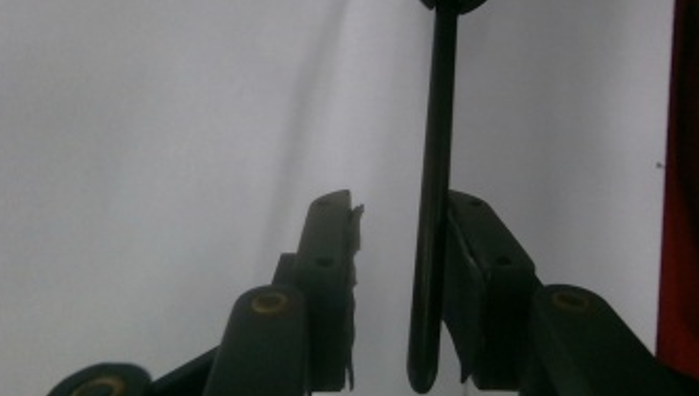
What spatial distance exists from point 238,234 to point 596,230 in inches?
4.96

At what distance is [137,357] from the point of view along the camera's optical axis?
142 millimetres

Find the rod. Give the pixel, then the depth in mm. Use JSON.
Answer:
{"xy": [432, 253], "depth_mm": 93}

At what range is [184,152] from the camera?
157mm

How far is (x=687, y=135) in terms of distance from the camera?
0.233 metres

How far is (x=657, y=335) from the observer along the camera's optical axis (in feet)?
0.711

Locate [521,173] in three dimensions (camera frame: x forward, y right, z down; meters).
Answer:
(0.166, 0.062, -0.009)

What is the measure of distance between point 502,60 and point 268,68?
89 mm

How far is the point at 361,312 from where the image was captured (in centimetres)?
15.0

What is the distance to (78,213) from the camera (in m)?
0.150

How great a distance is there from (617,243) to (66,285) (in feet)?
0.614

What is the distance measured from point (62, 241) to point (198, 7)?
3.75 inches

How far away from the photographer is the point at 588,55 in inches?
7.02

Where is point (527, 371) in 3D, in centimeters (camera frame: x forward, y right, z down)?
(7.4, 2.9, 2.8)

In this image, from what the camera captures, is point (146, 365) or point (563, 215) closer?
point (146, 365)

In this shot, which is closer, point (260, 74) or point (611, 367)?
point (611, 367)

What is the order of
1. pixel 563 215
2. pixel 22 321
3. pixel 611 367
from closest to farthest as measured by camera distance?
pixel 611 367 → pixel 22 321 → pixel 563 215

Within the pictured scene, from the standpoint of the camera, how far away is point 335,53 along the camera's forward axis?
17.0 cm
